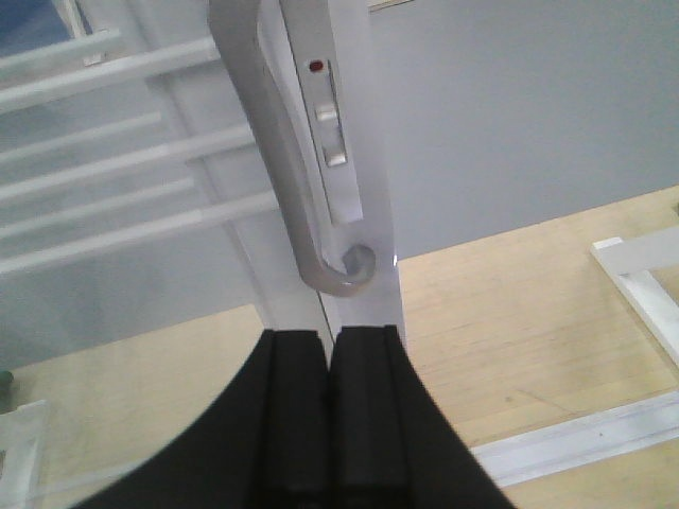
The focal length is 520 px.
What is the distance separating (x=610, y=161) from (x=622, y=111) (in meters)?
0.247

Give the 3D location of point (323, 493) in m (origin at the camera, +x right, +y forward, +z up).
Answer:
(-0.001, 0.074, -0.037)

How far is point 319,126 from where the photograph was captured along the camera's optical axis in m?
0.382

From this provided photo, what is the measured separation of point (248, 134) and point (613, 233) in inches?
48.72

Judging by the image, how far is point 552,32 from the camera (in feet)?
6.705

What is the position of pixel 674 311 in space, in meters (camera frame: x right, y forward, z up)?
(0.744, 1.134, -0.170)

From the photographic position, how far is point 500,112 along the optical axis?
1.761m

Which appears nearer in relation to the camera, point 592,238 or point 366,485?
point 366,485

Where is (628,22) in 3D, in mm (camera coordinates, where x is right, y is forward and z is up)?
(1141, 1998, 795)

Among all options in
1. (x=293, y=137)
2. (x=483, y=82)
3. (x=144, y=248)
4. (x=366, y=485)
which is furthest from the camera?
(x=483, y=82)

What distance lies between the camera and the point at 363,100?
368 millimetres

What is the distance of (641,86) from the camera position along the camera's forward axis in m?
1.736

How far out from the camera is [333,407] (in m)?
0.089

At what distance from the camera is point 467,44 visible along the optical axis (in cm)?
209.1

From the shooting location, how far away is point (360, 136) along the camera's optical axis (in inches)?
15.15

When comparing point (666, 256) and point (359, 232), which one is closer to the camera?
point (359, 232)

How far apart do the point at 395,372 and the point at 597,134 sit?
1.751 metres

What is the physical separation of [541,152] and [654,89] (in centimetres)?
48.1

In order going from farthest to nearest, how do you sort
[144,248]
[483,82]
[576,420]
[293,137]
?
[483,82]
[576,420]
[144,248]
[293,137]

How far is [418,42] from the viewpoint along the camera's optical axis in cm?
216.0

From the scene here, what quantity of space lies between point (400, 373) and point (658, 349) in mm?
1244

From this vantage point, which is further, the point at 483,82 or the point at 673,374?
the point at 483,82

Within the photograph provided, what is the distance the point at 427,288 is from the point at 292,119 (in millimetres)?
1033
